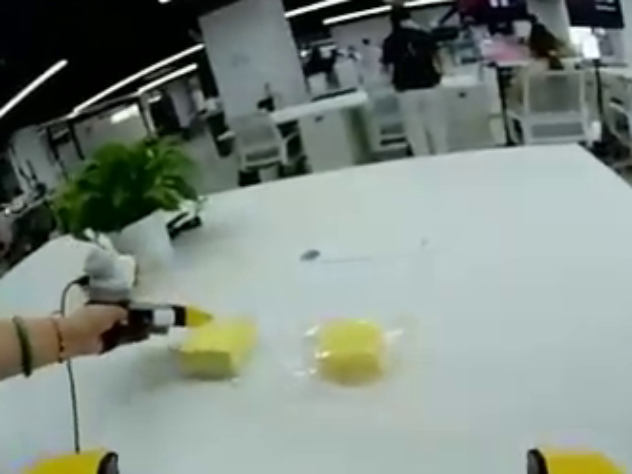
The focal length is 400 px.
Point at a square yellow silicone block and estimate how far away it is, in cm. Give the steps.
Position in the image: (349, 343)
Edge pixels: (316, 352), (383, 352)
Apparent size = 383 - 316 = 67 px
Physical size ~ 7.6 cm
Distance = focal length * physical size / apparent size = 400 * 7.6 / 67 = 45.4 cm
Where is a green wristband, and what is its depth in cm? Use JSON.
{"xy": [19, 324], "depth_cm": 39.8}
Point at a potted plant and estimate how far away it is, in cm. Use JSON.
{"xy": [124, 191], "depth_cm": 80.9}
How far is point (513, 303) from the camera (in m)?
0.487
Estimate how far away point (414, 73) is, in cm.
260.2
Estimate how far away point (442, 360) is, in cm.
44.0
